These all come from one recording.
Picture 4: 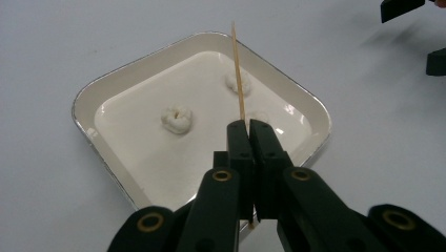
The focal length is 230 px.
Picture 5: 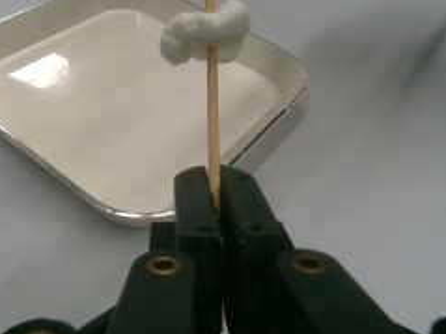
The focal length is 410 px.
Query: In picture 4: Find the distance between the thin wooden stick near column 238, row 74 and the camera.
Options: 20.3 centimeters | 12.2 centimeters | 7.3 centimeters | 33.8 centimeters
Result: 20.3 centimeters
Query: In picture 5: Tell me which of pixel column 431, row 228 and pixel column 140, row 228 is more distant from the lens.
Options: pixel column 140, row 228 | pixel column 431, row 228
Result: pixel column 431, row 228
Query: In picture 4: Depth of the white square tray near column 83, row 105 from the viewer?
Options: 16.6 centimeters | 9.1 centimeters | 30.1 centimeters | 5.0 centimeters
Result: 16.6 centimeters
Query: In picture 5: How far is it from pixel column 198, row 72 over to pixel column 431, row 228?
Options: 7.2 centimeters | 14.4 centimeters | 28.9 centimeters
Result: 14.4 centimeters
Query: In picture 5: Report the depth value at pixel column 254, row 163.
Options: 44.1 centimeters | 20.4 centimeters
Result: 20.4 centimeters
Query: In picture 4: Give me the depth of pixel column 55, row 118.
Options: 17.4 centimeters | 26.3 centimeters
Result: 17.4 centimeters
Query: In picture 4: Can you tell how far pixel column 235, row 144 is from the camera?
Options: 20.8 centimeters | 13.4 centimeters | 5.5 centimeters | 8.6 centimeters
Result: 8.6 centimeters
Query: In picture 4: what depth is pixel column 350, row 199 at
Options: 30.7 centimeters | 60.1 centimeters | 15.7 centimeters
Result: 15.7 centimeters
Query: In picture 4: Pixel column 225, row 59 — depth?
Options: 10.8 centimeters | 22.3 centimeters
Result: 22.3 centimeters
